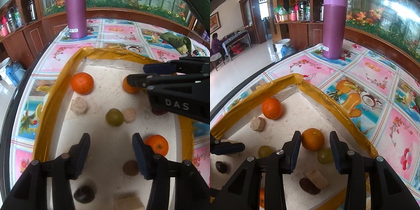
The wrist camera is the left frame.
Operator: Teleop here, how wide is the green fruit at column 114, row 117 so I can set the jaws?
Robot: 1.0 in
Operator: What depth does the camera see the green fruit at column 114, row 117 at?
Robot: 5.5 in
